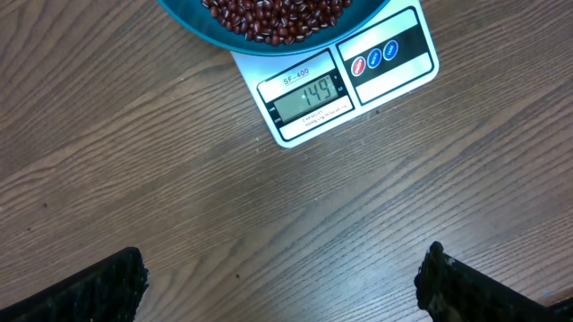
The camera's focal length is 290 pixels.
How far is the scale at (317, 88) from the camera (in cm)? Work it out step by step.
Actual span ≈ 15.4 cm
Edges: (256, 101), (432, 44)
Span in pixels = √((432 - 256)² + (101 - 44)²) = 185 px
Depth = focal length · actual span / span in pixels = 290 · 15.4 / 185 = 24.1 cm
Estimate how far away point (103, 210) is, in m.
0.293
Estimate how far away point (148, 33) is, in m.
0.262
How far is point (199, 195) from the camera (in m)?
0.287
